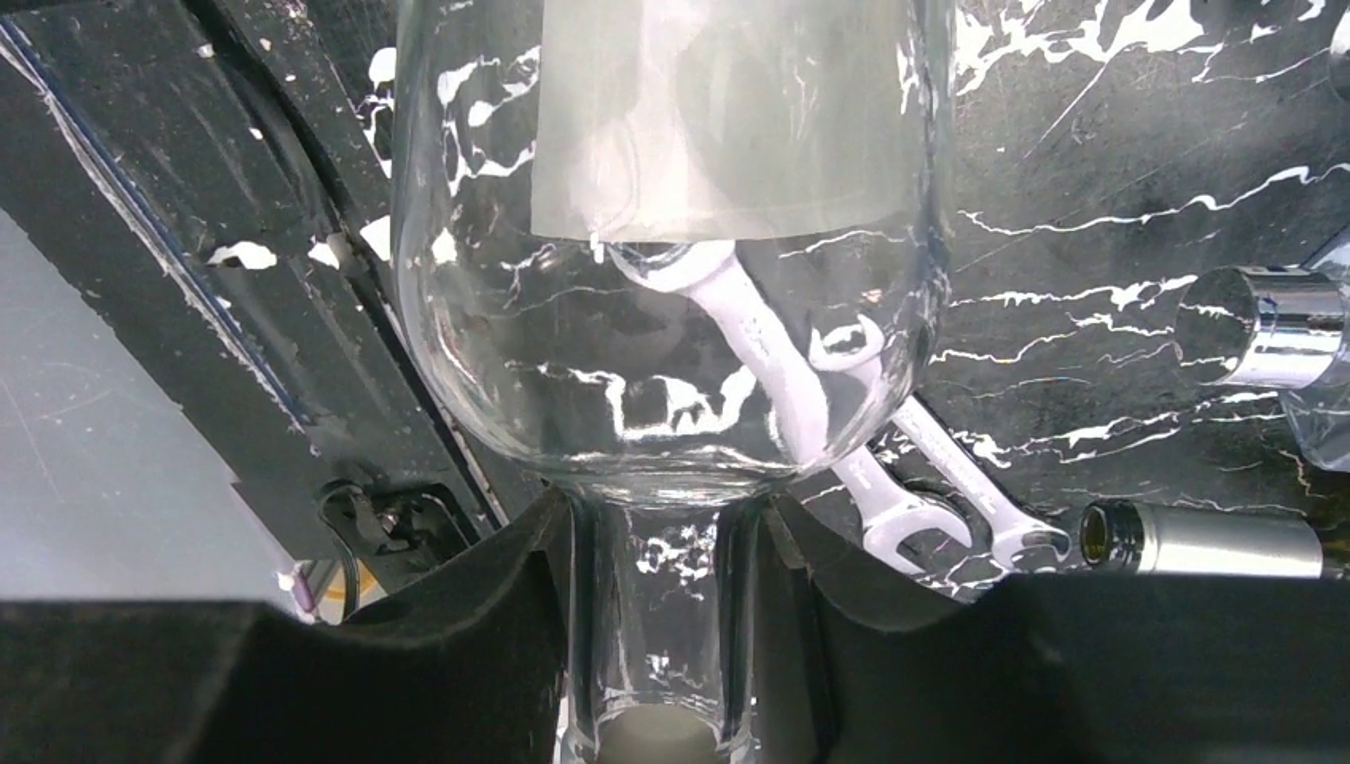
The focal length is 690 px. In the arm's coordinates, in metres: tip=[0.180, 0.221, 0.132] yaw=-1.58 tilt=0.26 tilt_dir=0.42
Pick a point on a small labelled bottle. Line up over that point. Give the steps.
Small labelled bottle: at (1140, 540)
Going straight down, the gripper lands at: (667, 477)
Error right in the picture ≈ 0.164 m
Error up in the picture ≈ -0.085 m
Picture right, in the arm's axes = (cos(yaw), sin(yaw)) = (cos(-1.58), sin(-1.58)) = (-0.009, -1.000)
Picture up, in the arm's axes = (-sin(yaw), cos(yaw)) = (1.000, -0.009)
Move = error right * picture right + error up * picture up = 0.164 * (-0.009, -1.000) + (-0.085) * (1.000, -0.009) = (-0.086, -0.163) m
New position = tip + move = (0.180, 0.221) + (-0.086, -0.163) = (0.094, 0.058) m
Length of the move = sqrt((-0.086)^2 + (-0.163)^2) = 0.184 m
Lined up to begin with (within 0.02 m)? 0.184 >= 0.02, so no
